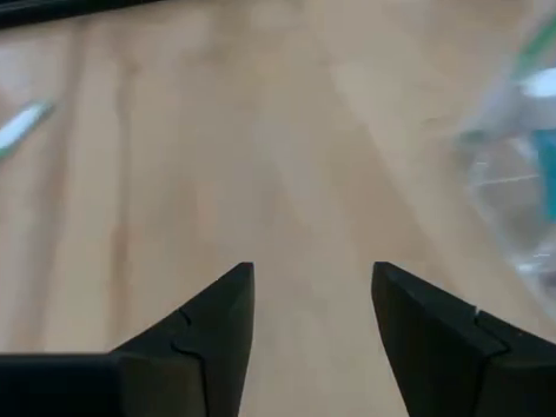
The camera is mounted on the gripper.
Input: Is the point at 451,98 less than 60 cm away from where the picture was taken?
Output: yes
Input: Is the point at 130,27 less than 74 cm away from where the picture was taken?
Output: yes
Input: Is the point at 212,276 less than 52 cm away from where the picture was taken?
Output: yes
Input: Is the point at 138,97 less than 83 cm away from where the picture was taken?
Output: yes
